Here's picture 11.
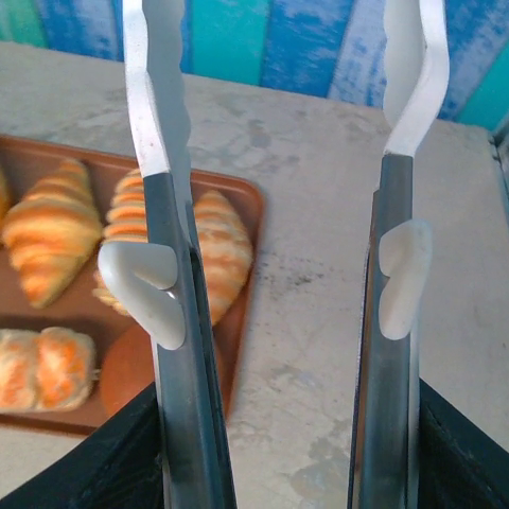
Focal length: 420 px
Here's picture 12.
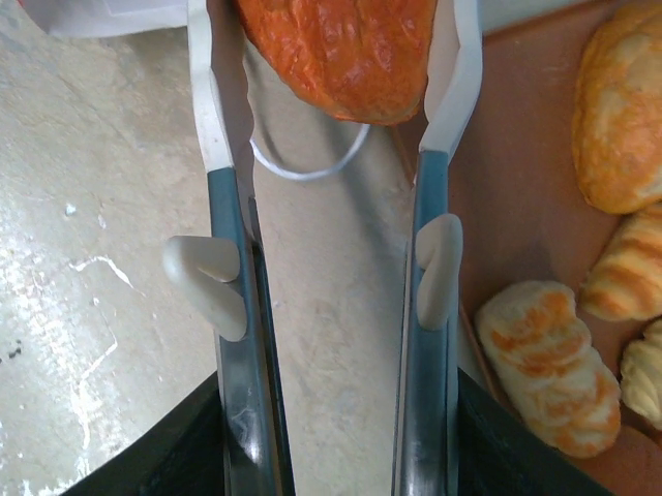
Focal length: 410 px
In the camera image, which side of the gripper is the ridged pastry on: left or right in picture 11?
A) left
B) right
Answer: A)
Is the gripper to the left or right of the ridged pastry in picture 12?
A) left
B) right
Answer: A)
